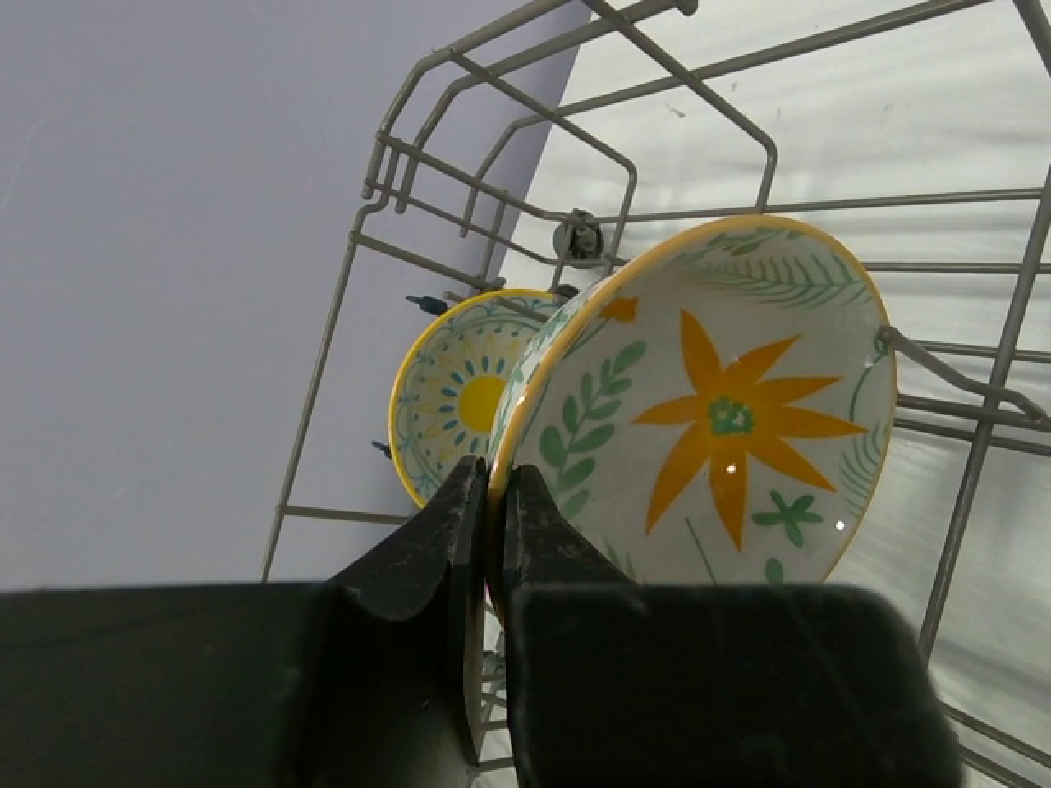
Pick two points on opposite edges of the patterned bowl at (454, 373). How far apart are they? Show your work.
Real size ≈ 9.8 cm
Edges: (404, 486), (501, 291)
Size in the image = sqrt((501 - 404)^2 + (486 - 291)^2) = 218 px
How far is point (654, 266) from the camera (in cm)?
14.1
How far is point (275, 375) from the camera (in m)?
0.467
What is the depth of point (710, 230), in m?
0.134
